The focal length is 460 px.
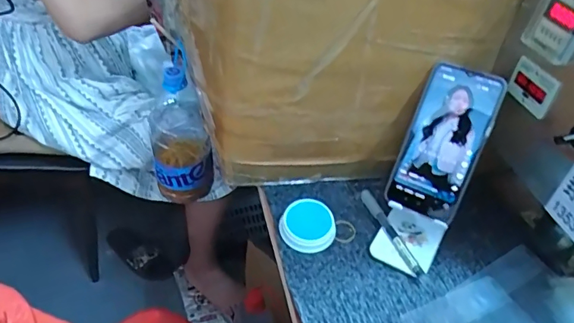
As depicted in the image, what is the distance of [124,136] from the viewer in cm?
95.0

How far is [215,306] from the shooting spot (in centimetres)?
118.3

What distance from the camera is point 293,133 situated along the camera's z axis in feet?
1.749

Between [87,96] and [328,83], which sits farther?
[87,96]

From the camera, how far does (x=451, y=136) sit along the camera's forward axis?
1.607 ft

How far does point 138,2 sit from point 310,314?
0.566m

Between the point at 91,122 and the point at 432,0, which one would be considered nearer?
the point at 432,0

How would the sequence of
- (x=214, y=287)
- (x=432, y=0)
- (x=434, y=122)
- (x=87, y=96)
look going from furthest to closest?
(x=214, y=287), (x=87, y=96), (x=434, y=122), (x=432, y=0)

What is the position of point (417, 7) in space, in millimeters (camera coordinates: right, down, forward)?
(128, -151, 454)

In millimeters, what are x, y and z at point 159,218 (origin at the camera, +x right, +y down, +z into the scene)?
(-372, 167, 1350)

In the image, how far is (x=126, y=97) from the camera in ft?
3.166

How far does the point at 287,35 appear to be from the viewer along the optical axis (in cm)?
47.0

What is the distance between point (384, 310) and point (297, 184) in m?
0.193

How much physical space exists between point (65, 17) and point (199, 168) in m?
0.391

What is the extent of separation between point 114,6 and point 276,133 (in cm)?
43.2

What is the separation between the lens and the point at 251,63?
0.494m

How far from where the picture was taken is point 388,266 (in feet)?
1.687

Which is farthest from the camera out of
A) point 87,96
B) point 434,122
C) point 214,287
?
point 214,287

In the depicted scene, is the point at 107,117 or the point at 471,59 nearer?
the point at 471,59

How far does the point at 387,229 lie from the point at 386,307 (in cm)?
10.0

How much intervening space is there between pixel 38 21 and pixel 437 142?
0.799 metres

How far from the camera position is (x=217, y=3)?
483mm

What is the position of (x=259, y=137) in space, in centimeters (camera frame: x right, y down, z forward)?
(-3.1, -2.8, 53.8)
